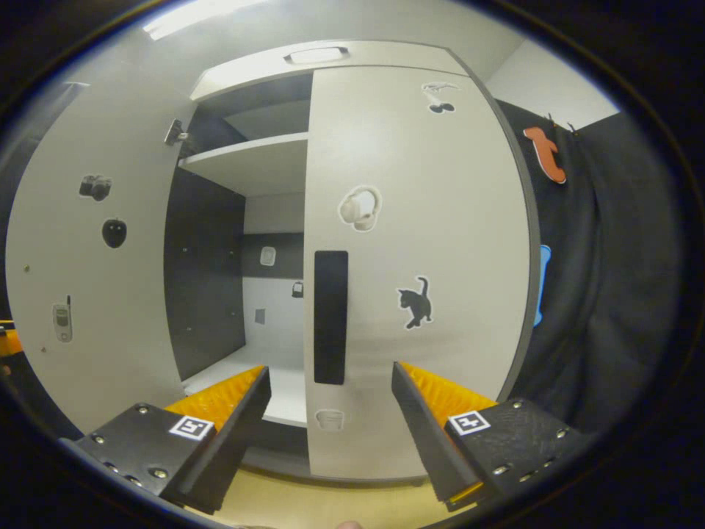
Prompt: Am I right that point (x=366, y=275) is closer to the camera than the black handle at (x=330, y=316), or not?
Response: no

Prompt: i need the depth for point (x=216, y=310)
Answer in a sentence.
Response: Point (x=216, y=310) lies at roughly 0.404 metres from the camera.

Prompt: Point (x=470, y=240) and the black handle at (x=330, y=316): distance? Answer in a sentence.
Response: The distance of point (x=470, y=240) from the black handle at (x=330, y=316) is about 0.162 metres.

Prompt: Is point (x=470, y=240) nearer than 0.15 metres to the camera or not?
Response: no

Prompt: Can you tell how far point (x=335, y=283) is from the camera? Answer in a sentence.
Response: Along the camera's viewing axis, point (x=335, y=283) is 0.199 metres out.

Prompt: Find the distance between point (x=190, y=382) and the camera. Answer in a sentence.
Response: Measured from the camera, point (x=190, y=382) is 0.285 metres away.

Prompt: Range to point (x=314, y=109)? Answer in a sentence.
Response: The camera's distance to point (x=314, y=109) comes out to 0.235 metres.

